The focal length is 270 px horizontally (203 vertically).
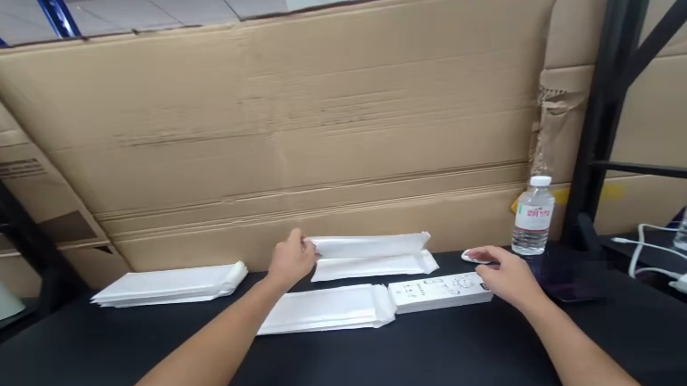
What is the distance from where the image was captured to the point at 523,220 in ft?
1.711

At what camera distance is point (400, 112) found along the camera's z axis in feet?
1.804

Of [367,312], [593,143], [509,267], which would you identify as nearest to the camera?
[509,267]

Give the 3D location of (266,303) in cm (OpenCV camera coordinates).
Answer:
(-9.8, 18.8, 33.8)

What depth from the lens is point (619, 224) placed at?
588mm

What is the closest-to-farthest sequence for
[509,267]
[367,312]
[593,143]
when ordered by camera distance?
[509,267] → [367,312] → [593,143]

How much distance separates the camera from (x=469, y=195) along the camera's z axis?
57.8 centimetres

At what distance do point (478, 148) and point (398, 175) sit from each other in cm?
17.7

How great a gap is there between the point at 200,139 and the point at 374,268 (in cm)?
47.4

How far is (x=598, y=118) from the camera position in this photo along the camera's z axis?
0.493m

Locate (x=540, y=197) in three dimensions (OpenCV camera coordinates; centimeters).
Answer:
(37.6, 1.4, 50.1)

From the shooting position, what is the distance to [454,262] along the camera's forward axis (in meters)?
0.544

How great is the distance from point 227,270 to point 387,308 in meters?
0.366

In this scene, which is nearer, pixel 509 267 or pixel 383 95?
pixel 509 267

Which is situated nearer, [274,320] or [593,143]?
[274,320]

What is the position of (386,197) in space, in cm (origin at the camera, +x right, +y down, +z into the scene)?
(9.3, 1.6, 58.8)

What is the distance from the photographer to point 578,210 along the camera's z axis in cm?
55.4

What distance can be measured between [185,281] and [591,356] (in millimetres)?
646

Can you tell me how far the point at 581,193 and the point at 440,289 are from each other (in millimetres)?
418

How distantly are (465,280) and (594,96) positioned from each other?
19.02 inches

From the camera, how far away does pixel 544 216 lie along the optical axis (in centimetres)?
50.5

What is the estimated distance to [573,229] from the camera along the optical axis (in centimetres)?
56.4
